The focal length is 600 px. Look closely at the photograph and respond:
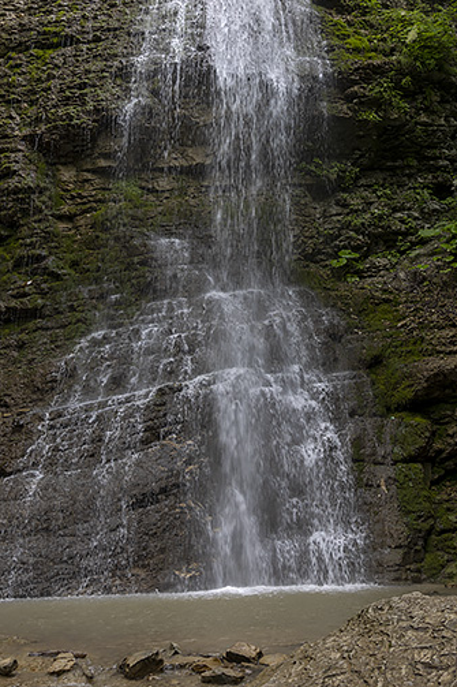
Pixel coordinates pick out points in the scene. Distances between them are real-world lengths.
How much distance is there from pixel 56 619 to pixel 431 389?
154 inches

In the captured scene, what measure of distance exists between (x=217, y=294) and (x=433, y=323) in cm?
277

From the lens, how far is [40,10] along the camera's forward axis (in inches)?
383

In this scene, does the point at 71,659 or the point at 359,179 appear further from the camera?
the point at 359,179

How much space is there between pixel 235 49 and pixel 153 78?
1.40 metres

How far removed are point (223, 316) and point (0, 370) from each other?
268cm

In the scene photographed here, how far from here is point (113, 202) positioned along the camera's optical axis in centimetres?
861

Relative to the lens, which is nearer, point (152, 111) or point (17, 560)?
point (17, 560)

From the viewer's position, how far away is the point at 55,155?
348 inches

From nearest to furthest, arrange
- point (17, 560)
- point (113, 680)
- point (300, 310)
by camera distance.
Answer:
1. point (113, 680)
2. point (17, 560)
3. point (300, 310)

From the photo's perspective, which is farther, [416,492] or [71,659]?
[416,492]

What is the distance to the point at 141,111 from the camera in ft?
28.9

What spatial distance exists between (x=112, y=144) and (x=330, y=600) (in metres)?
6.85

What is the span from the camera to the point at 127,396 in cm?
683

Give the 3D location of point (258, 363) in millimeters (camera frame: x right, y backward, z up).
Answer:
(369, -7106, -207)

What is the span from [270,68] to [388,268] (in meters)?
3.76

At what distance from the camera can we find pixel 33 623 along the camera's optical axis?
464cm

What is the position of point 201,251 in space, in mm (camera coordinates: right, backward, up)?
(-367, -8327, 1302)

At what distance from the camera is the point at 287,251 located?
842 centimetres

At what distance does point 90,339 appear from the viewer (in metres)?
7.64

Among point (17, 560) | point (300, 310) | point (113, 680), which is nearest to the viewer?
point (113, 680)

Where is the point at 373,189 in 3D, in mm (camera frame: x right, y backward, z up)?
(2231, -8811, 2380)

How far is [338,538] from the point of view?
5.68 meters
